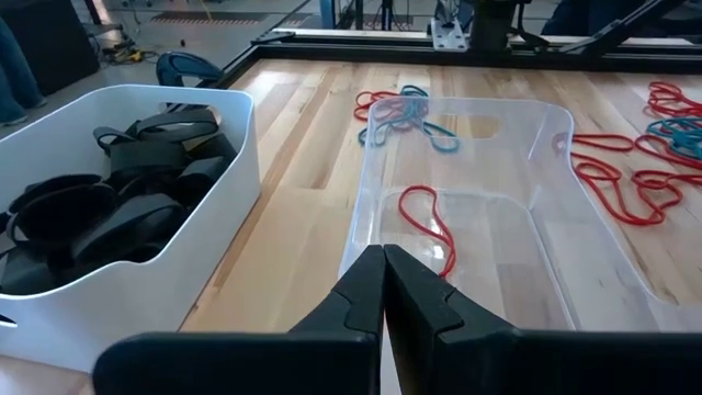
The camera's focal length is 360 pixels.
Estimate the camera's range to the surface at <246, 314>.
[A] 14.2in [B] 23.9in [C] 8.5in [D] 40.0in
[C] 8.5in

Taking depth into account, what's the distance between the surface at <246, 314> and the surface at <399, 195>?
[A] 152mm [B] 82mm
[A] 152mm

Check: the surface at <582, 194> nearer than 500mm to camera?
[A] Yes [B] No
[A] Yes

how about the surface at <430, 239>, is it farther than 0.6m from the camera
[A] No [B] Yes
[A] No

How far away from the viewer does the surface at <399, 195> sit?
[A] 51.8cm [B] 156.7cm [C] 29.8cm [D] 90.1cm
[C] 29.8cm

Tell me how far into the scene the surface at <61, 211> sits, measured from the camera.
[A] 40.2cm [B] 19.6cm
[B] 19.6cm

